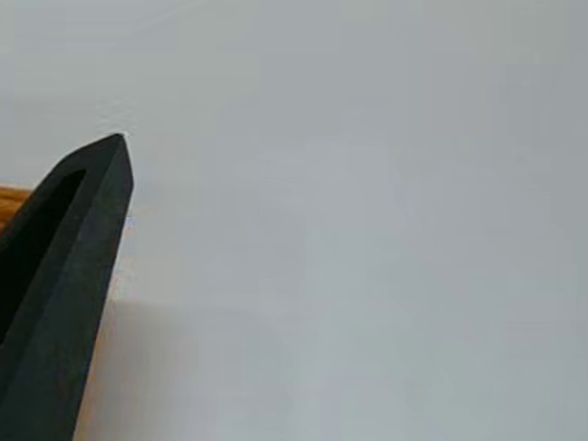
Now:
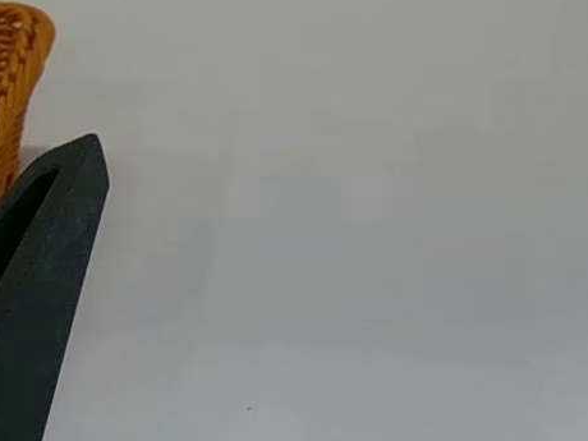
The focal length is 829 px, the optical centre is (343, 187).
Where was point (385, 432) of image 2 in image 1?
out of view
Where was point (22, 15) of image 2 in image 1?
hidden
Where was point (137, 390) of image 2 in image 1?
out of view
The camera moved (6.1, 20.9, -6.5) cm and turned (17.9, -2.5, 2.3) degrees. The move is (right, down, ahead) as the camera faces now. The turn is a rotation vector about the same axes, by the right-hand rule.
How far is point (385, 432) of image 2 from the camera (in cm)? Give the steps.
In image 1: out of view, so can't triangulate
Estimated depth ≈ 31.3 cm
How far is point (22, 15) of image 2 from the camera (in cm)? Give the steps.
In image 1: hidden, so can't triangulate
Estimated depth ≈ 39.4 cm
